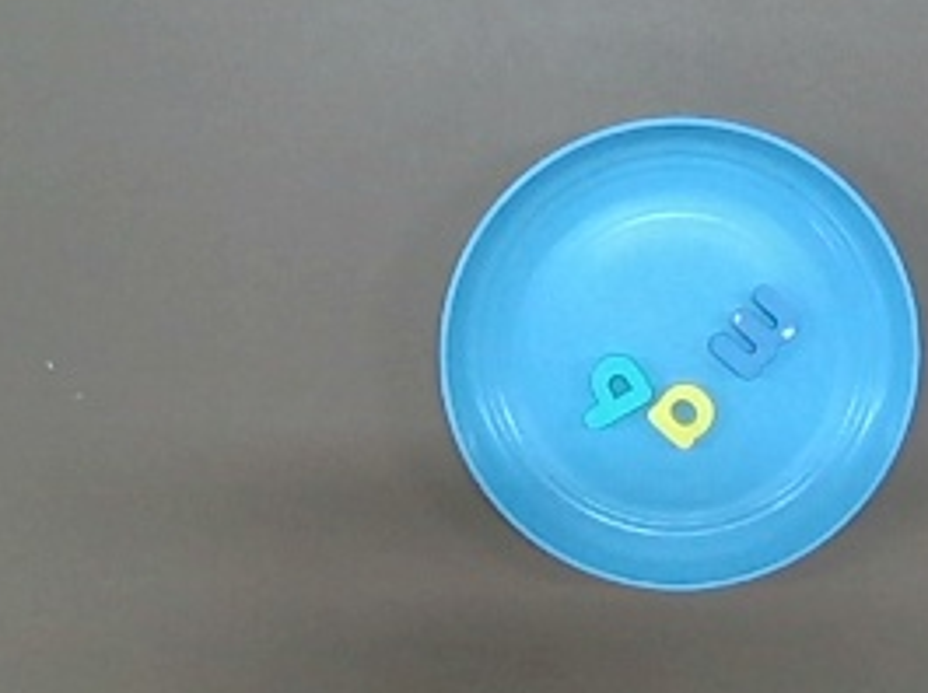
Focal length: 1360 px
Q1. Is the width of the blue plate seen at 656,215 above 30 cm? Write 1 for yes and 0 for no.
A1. 0

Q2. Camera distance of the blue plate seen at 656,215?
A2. 57.1 cm

